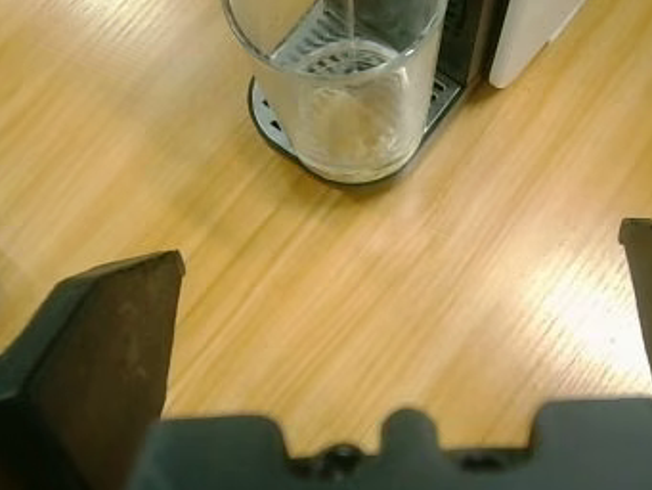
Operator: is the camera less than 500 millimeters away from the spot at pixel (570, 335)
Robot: yes
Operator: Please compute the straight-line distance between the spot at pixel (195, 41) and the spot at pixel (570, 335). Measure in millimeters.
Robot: About 241 millimeters.
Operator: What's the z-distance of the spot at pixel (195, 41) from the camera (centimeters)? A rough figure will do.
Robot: Estimated at 32 centimeters.
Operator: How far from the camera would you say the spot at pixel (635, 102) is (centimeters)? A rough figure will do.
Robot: I'd estimate 28 centimeters.
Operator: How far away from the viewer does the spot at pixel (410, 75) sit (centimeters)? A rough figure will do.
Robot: 19 centimeters or so.
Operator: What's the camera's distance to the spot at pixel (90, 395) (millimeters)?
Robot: Maybe 93 millimeters.
